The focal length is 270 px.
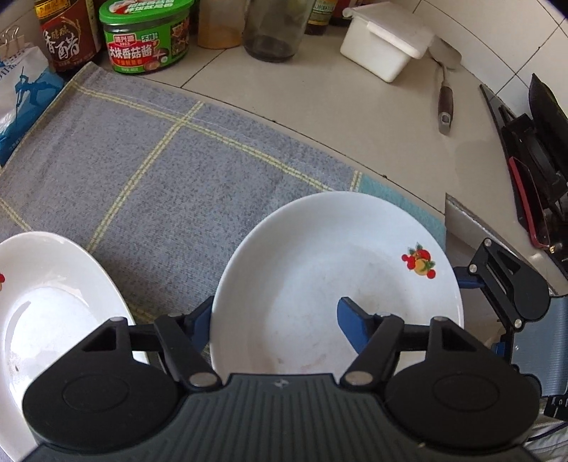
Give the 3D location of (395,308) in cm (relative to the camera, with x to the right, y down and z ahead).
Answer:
(8.5, 5.2, 17.9)

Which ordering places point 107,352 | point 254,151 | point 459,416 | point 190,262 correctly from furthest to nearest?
point 254,151 > point 190,262 > point 107,352 > point 459,416

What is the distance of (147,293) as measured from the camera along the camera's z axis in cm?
15.3

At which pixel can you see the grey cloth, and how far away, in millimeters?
[159,170], 184 millimeters

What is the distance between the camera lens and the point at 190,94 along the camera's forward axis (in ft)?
0.716

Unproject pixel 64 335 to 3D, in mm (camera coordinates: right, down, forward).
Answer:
(-145, 65, 124)

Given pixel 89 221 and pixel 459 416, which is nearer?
pixel 459 416

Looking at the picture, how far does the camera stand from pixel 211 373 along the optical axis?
0.062 metres

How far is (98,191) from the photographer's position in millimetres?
167

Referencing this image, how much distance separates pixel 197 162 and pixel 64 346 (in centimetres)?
17.0

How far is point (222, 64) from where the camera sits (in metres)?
0.242

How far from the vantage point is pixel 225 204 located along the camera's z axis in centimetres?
18.6

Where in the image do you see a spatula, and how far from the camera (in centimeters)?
(445,103), 29.6 centimeters

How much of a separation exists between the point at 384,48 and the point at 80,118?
13.94 inches

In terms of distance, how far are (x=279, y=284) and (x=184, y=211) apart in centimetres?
8.3

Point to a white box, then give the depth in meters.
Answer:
[386,46], 0.247 meters

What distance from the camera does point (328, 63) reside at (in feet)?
0.933

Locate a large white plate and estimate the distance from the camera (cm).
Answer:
[329, 269], 17.2 cm

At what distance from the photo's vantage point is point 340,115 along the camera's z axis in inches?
9.80

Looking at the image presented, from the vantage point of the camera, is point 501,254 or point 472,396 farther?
point 501,254

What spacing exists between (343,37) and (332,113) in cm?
21.4
